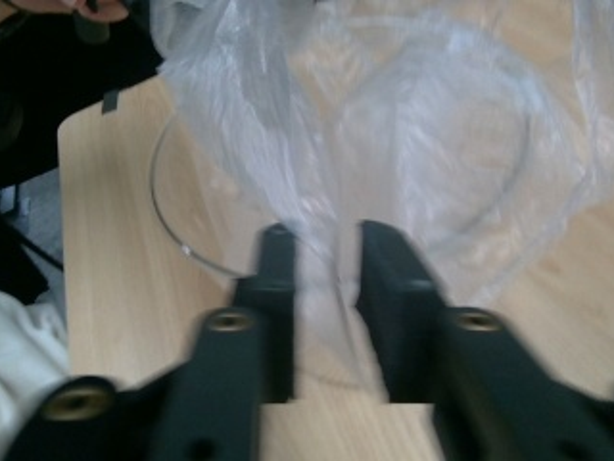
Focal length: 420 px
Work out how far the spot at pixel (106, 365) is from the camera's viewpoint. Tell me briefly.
The depth is 12.4 inches.
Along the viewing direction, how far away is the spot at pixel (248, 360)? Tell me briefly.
2.4 inches from the camera.
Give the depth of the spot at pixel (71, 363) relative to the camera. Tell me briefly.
12.7 inches.
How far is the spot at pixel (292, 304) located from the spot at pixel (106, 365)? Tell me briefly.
Estimated: 11.7 inches.
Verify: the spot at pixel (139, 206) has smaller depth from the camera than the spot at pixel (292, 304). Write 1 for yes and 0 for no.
0
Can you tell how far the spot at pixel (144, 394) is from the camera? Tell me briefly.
Somewhere near 2.5 inches.
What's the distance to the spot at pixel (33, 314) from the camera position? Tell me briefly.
Looks like 15.8 inches.
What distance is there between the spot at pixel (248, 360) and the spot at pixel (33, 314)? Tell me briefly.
It's about 17.1 inches.
